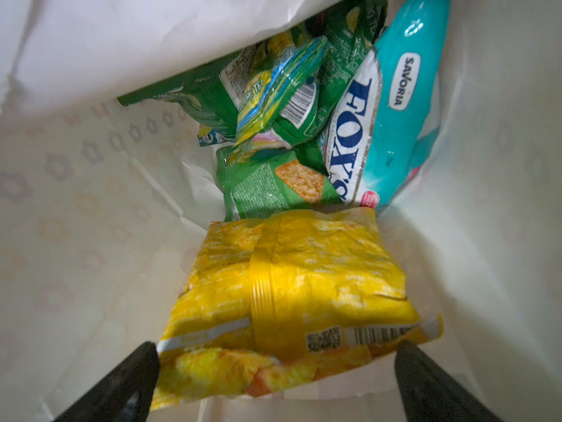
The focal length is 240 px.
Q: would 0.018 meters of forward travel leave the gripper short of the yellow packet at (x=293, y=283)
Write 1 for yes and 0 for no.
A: 1
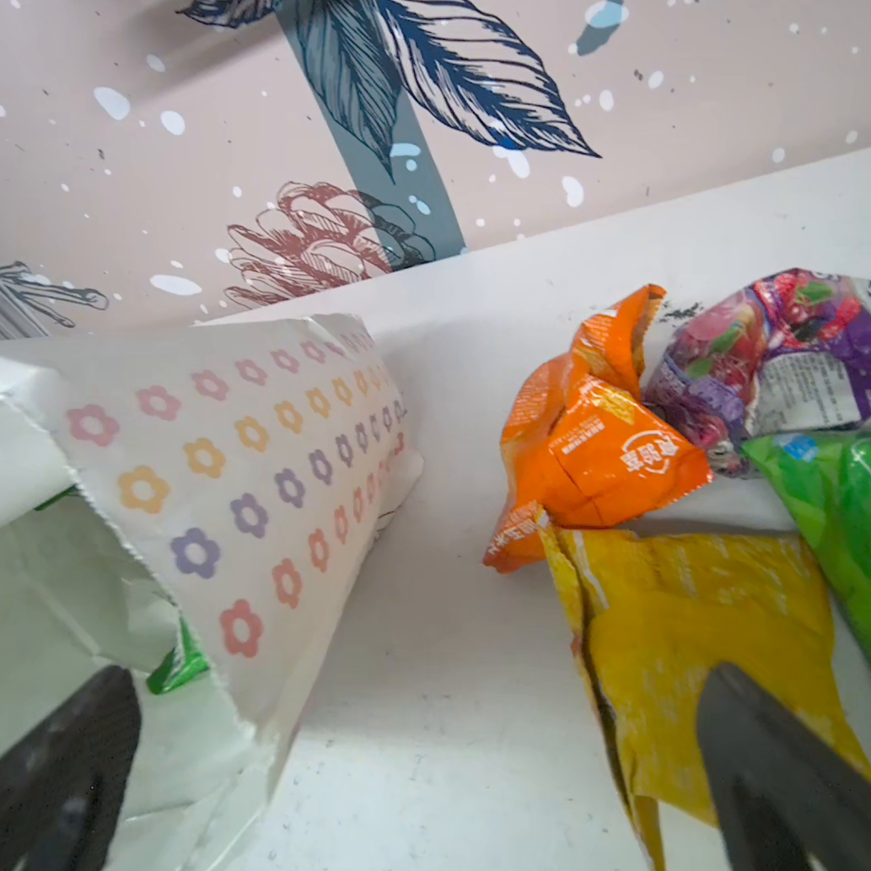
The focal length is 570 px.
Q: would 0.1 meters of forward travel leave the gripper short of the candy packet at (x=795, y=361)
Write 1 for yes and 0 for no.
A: 1
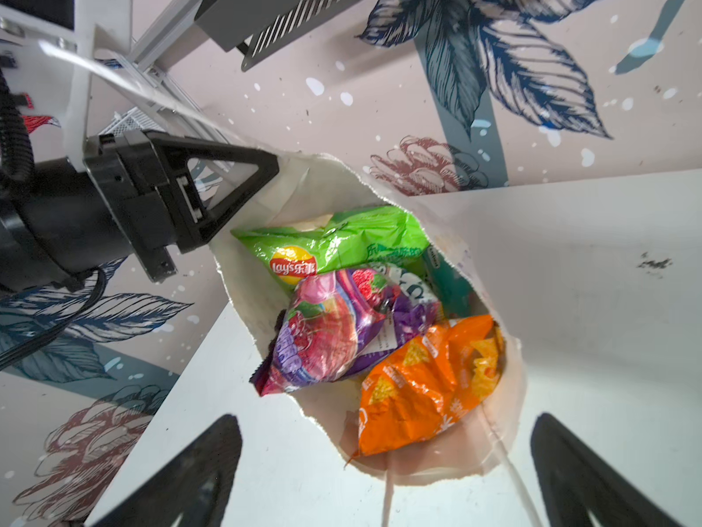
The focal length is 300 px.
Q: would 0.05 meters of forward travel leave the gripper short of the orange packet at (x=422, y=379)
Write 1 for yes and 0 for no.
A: 1
